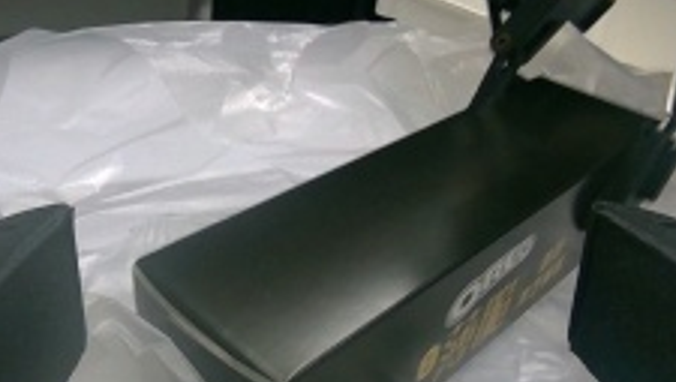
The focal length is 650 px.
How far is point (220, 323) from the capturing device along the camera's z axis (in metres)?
0.13

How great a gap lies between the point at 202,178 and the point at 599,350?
0.23 m

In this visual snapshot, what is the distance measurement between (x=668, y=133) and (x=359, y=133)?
0.477 ft

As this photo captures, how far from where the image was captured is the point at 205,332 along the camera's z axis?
130 millimetres

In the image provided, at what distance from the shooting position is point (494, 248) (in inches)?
6.64

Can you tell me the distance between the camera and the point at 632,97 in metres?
0.34

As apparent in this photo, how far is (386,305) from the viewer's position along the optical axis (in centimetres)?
14.2

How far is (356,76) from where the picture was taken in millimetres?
321

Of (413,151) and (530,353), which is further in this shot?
(530,353)

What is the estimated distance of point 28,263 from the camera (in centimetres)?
8.4

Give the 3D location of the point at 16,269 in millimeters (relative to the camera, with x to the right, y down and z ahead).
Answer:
(-41, 10, 80)

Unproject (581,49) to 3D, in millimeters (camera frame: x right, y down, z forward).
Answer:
(110, -63, 313)

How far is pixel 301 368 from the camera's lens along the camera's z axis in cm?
12.5

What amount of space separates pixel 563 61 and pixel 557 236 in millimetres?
131

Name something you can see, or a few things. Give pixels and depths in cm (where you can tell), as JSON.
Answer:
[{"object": "long black box", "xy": [401, 275], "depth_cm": 15.0}, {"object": "crumpled clear plastic bag", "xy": [145, 103]}]

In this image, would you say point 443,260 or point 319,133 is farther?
point 319,133

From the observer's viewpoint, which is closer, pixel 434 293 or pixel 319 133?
pixel 434 293

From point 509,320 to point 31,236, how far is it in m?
0.16
